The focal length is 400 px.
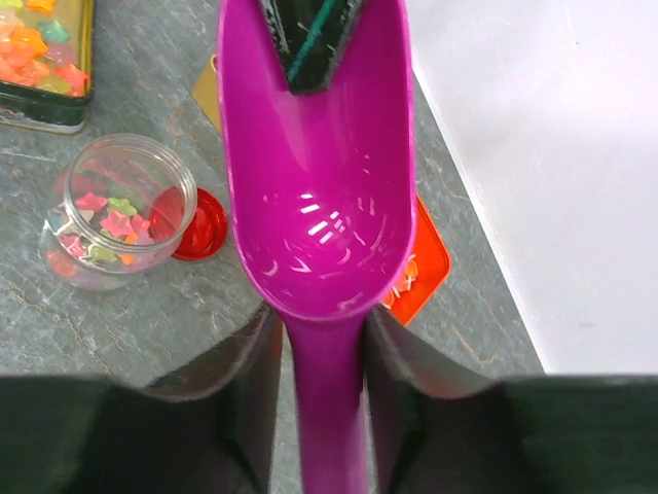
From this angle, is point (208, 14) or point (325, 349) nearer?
point (325, 349)

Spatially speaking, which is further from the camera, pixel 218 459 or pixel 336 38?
pixel 336 38

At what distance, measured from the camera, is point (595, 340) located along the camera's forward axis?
1.944 feet

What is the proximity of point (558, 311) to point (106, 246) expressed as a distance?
633 millimetres

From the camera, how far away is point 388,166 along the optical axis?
0.13 metres

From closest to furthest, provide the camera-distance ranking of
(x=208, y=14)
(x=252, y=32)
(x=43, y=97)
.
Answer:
(x=252, y=32)
(x=43, y=97)
(x=208, y=14)

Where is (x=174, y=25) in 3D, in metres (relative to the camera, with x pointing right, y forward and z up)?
(-0.146, 0.381, 0.213)

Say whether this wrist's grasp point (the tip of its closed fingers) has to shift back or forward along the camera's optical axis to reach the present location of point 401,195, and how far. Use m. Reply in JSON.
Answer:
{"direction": "back", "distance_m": 0.021}

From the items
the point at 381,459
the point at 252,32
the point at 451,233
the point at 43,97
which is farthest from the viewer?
the point at 451,233

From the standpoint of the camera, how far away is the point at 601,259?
0.55m

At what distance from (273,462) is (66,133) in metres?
0.32

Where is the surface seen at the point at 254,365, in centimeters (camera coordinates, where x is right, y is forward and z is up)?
(-1.6, 9.0, -2.6)

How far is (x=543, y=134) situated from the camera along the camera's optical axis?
538 millimetres

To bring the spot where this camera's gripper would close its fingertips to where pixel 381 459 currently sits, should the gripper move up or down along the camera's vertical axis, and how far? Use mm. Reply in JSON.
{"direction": "down", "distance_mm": 32}

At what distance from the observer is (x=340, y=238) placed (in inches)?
5.39

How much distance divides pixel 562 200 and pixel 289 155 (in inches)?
21.07

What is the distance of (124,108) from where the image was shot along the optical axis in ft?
1.10

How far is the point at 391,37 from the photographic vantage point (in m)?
0.11

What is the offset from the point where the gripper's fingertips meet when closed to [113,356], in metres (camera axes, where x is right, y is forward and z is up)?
(-0.155, 0.143, -0.059)

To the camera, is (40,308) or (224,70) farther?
(40,308)

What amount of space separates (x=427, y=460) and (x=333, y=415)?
7.3 cm

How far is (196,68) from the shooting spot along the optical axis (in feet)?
1.27

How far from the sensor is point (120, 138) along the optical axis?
0.669 ft

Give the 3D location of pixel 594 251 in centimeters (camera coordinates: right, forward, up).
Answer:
(36.9, 54.9, -0.5)

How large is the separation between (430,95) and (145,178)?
19.99 inches

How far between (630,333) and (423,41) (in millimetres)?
514

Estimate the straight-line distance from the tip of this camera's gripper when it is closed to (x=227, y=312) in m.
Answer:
0.22
